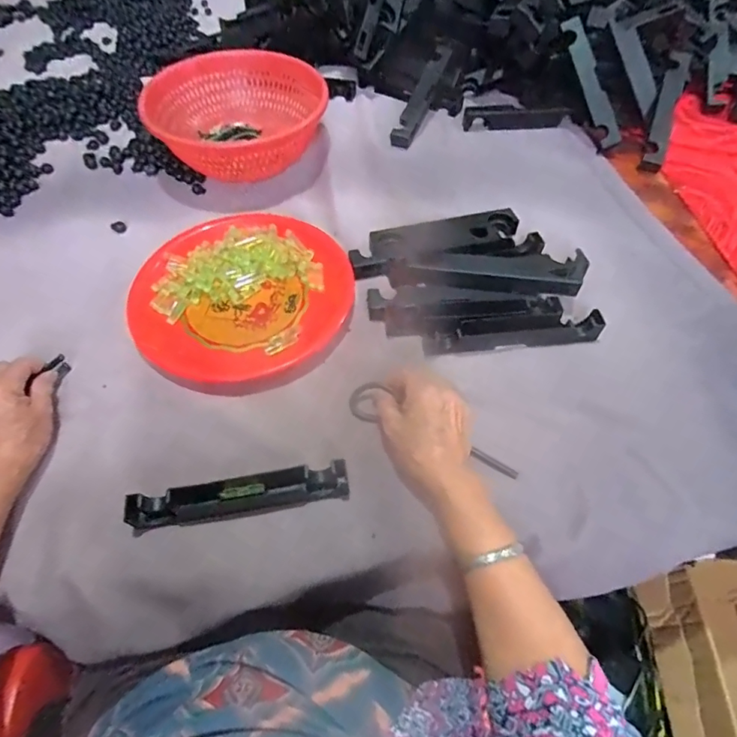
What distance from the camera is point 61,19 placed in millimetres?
1113

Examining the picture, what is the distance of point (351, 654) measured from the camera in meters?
0.41

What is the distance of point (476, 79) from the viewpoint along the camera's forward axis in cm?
84.1

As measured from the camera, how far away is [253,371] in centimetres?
51.9

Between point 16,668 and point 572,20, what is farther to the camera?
point 572,20

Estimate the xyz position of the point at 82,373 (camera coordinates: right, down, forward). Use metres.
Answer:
(-0.319, 0.006, 0.522)

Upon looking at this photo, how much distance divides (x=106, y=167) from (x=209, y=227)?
0.920 feet

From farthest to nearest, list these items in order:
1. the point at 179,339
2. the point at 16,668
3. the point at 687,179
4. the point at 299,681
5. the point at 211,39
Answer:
the point at 211,39
the point at 687,179
the point at 179,339
the point at 16,668
the point at 299,681

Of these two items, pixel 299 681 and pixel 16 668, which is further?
pixel 16 668

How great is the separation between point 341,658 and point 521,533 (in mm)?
190

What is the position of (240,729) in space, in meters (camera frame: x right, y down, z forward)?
(-0.084, 0.237, 0.304)

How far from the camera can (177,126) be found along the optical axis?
76.1 centimetres

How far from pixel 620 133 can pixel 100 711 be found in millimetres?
948

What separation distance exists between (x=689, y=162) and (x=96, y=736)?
98.3 centimetres

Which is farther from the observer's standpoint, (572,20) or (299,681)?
(572,20)

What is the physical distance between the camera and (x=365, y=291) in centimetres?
57.5

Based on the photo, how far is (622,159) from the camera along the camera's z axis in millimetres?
740

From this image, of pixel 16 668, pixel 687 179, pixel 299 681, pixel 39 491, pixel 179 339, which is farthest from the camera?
pixel 687 179

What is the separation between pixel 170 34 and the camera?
105.1 centimetres

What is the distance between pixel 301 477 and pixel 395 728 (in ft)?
0.67

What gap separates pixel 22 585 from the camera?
394mm

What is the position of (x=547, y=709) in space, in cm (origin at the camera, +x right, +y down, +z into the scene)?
(12.2, 23.2, 32.0)

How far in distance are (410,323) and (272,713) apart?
1.270 ft
